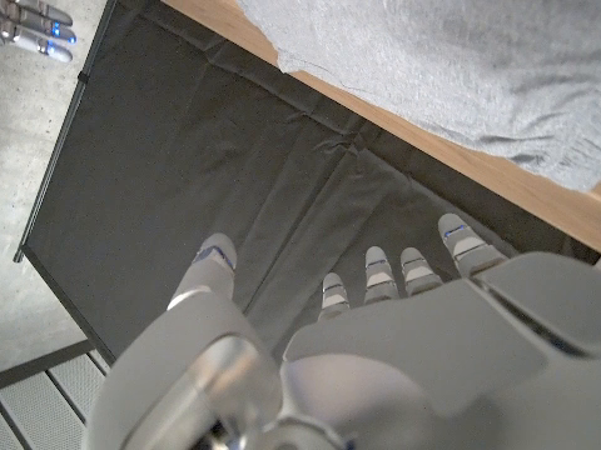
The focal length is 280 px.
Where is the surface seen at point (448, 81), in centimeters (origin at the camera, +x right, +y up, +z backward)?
(13.5, 11.9, -26.1)

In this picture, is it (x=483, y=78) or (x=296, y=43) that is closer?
(x=483, y=78)

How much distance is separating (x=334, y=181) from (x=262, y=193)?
15.8 cm

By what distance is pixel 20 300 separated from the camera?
1104 mm

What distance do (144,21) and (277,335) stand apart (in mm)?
823

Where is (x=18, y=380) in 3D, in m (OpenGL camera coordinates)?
(-1.276, -0.649, -1.207)

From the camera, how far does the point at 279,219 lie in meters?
0.581

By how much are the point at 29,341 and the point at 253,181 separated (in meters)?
1.413

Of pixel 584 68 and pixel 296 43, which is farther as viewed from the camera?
pixel 296 43

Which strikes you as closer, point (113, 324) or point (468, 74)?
point (468, 74)

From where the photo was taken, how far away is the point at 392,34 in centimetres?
25.3

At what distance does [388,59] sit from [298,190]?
30.9cm

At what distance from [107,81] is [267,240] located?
0.669 m

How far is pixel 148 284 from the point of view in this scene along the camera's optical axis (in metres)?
0.687

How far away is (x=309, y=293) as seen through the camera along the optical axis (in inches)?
21.68

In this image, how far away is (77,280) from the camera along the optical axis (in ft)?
2.587

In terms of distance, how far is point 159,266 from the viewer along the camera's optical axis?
2.229ft

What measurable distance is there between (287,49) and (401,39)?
0.808ft

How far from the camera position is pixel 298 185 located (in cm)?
57.2

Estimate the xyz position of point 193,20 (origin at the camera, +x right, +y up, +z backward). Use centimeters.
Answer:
(-25.9, 45.3, -68.9)

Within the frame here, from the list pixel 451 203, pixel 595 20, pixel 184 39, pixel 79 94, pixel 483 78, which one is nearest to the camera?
pixel 595 20

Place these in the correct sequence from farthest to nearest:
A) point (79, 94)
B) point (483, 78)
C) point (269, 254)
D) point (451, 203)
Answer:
point (79, 94) > point (269, 254) > point (451, 203) > point (483, 78)

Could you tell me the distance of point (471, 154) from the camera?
1.293 feet
